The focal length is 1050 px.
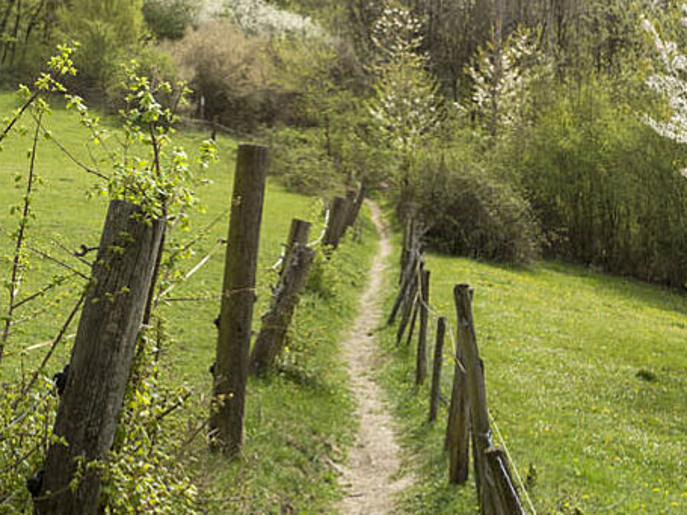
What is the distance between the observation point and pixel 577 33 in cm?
3918

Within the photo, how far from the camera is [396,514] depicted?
11343 millimetres

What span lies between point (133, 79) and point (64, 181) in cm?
2590

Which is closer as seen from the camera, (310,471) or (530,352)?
(310,471)

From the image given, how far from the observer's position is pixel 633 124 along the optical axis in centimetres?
3286

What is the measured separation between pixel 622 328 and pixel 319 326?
843 cm

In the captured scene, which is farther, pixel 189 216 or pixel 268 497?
pixel 268 497

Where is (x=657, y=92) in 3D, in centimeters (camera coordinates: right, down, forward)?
(969, -514, 3250)

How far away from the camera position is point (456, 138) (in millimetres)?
36373

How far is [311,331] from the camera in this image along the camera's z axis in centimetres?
1805

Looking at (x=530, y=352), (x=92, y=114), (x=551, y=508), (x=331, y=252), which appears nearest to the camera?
(x=92, y=114)

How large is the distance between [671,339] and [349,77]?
26185 millimetres

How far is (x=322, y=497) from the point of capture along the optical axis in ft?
37.6

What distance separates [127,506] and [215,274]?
1469 centimetres

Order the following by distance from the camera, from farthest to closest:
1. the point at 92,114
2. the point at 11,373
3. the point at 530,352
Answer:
the point at 530,352 > the point at 11,373 > the point at 92,114

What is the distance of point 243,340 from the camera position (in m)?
10.4

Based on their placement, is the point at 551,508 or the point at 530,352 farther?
the point at 530,352

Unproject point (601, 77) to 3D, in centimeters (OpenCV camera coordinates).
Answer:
(850, -597, 3458)

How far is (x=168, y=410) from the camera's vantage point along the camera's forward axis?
642cm

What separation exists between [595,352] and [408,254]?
4.91 meters

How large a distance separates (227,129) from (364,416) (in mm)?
33862

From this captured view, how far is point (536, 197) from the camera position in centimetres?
3607

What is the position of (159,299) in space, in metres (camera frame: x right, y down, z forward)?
(-1.11, 0.24, 6.34)
